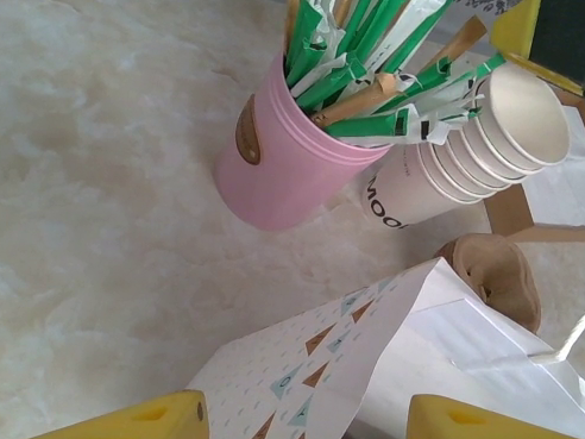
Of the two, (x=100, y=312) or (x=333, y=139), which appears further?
(x=100, y=312)

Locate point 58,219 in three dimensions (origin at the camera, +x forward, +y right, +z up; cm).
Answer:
(36.7, -18.1, 0.0)

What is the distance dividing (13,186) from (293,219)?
0.225m

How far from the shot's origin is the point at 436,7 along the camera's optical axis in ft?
0.960

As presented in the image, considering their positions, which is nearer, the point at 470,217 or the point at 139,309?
the point at 139,309

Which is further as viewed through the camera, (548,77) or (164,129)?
(164,129)

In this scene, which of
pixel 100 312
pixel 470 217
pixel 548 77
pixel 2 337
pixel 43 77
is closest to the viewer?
pixel 548 77

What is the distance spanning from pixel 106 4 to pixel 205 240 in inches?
9.80

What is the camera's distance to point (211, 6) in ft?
1.679

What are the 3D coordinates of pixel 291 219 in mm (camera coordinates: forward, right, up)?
(428, 0, 0)

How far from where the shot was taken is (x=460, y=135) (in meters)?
0.361

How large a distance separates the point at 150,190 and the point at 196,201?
4.1 cm

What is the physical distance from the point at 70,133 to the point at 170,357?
0.203 metres

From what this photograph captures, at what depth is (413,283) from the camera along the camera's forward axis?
15.8 cm

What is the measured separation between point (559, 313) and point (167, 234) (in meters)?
0.491

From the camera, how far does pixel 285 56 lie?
309mm

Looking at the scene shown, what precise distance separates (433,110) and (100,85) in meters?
0.303

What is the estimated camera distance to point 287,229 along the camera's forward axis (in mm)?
450

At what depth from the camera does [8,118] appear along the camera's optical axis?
0.380m

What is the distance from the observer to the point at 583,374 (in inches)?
21.82

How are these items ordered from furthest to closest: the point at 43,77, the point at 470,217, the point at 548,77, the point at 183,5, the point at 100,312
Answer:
the point at 470,217 → the point at 183,5 → the point at 43,77 → the point at 100,312 → the point at 548,77

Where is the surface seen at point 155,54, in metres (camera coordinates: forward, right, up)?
(0.460, -0.132, 0.158)

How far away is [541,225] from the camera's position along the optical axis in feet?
1.764
